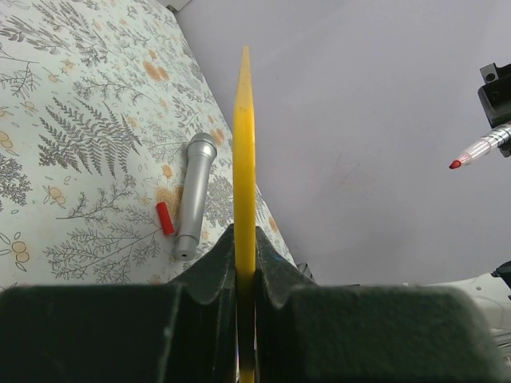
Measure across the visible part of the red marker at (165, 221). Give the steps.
Actual span ≈ 4.2 cm
Edge pixels: (160, 202), (169, 234)
Apparent span = √((169 − 160)² + (234 − 202)²) = 33 px
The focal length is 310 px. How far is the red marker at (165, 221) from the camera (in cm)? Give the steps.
Distance = focal length × actual span / apparent span = 310 × 4.2 / 33 = 39.5 cm
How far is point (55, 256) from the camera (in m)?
0.25
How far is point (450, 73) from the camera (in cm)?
63.9
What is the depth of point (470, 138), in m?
0.64
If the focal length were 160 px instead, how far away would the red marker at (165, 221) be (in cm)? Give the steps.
Distance = focal length × actual span / apparent span = 160 × 4.2 / 33 = 20.4 cm
